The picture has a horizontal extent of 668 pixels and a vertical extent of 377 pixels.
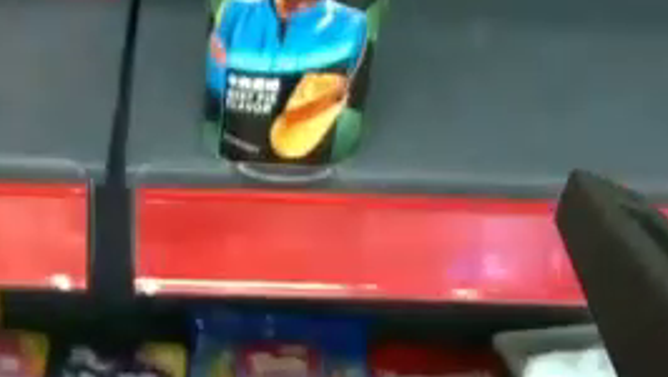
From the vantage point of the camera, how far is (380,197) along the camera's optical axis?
31.2 cm

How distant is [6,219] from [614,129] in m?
0.25

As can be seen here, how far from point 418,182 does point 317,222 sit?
4.2cm

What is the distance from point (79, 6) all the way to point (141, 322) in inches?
15.31

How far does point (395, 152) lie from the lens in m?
0.33

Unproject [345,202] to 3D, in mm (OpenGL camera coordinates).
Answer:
(4, -6, -308)

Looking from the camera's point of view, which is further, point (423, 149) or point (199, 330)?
point (199, 330)

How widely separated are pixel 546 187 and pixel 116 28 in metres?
0.21

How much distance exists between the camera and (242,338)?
70.7 cm

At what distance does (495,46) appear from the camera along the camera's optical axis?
42.1 centimetres

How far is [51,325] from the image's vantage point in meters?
0.71

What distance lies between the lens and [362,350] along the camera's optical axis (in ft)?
2.39

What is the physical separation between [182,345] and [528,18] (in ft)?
1.37

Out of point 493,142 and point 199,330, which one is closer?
point 493,142

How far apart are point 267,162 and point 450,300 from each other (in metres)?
0.09

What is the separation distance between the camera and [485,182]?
32.5 centimetres

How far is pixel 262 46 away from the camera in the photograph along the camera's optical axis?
283mm

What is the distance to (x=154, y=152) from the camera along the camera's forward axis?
31.0 centimetres

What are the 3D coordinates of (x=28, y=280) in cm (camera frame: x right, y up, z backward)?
(-11.5, -3.5, -29.4)

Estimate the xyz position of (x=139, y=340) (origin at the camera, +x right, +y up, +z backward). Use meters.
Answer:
(-0.174, -0.139, -0.713)
